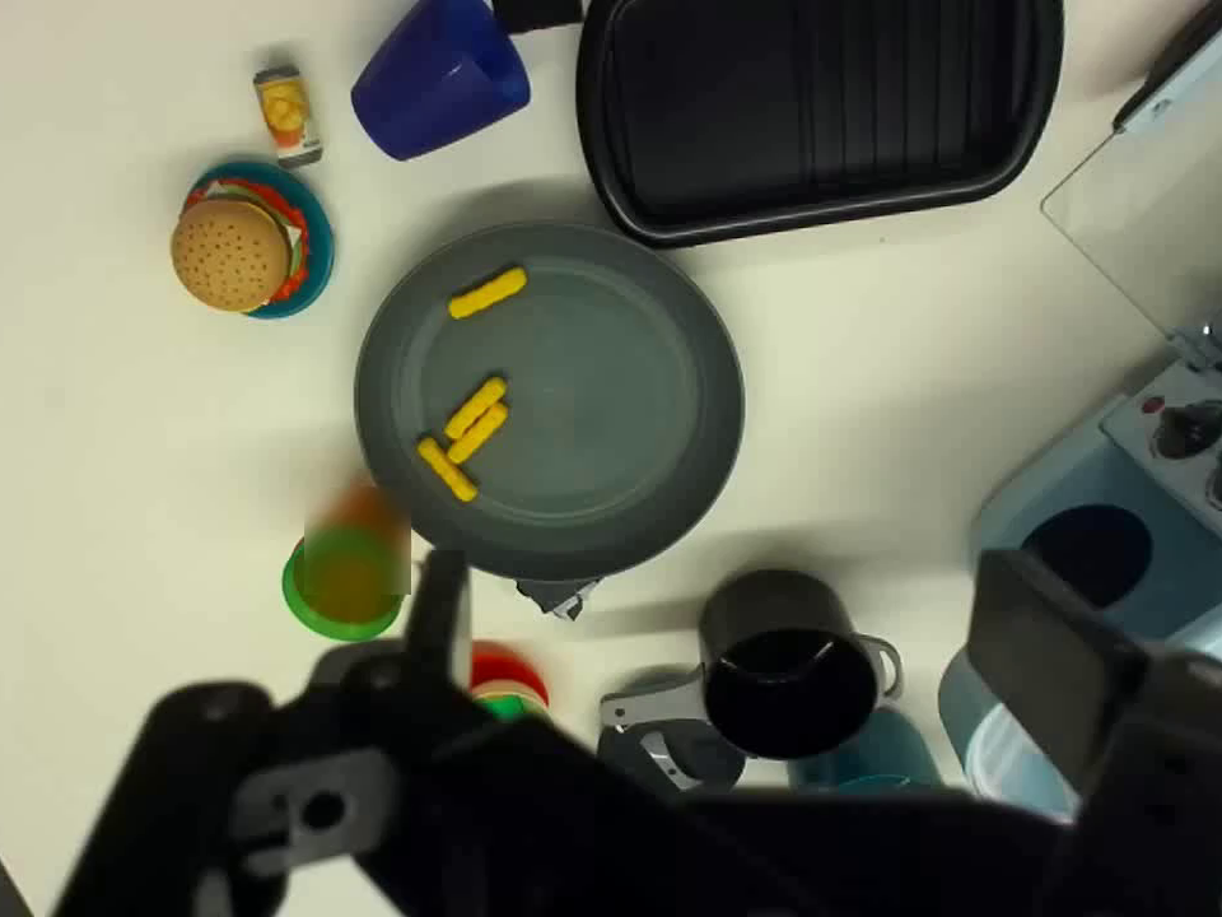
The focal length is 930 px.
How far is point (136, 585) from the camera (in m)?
0.73
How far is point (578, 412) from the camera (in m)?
0.63
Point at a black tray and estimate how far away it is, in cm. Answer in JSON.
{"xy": [784, 112], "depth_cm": 54.6}
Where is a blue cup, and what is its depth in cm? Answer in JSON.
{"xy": [439, 87], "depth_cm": 48.9}
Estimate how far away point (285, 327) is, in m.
0.63
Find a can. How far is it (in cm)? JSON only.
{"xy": [281, 91], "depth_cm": 54.0}
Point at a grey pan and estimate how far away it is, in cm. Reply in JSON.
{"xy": [598, 473], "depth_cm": 65.1}
